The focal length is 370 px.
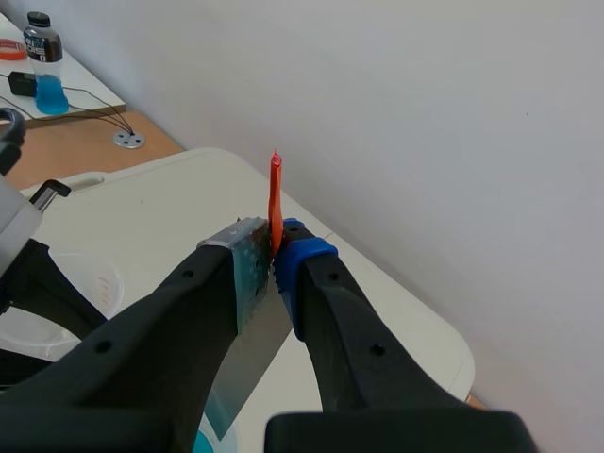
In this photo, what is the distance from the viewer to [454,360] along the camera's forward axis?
483 millimetres

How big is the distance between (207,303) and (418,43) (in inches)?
21.84

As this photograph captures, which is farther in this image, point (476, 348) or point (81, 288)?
point (476, 348)

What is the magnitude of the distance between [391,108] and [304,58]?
7.31 inches

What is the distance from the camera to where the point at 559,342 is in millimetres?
582

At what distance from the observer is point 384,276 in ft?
1.826

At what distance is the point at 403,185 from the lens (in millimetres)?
636

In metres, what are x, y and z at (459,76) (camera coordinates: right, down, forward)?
(0.213, -0.207, 0.515)

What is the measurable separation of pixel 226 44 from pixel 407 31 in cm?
38.7

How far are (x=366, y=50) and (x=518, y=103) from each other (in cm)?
23.8

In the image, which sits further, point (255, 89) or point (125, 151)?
point (125, 151)

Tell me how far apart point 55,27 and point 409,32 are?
1159 millimetres

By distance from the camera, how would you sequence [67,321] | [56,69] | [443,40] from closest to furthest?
[67,321] → [443,40] → [56,69]

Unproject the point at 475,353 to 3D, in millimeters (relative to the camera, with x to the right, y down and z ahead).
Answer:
(314, 242, 687)

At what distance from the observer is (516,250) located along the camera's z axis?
1.848 ft

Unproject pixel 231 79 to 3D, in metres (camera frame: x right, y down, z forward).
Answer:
(-0.160, -0.305, 0.776)

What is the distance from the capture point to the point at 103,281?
1.069ft

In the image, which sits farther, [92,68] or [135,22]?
[92,68]

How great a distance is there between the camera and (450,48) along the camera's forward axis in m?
0.508

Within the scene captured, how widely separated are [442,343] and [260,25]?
0.621 meters

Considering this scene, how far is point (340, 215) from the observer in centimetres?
74.7

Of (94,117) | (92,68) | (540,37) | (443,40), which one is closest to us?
(540,37)

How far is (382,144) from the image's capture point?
62.8cm
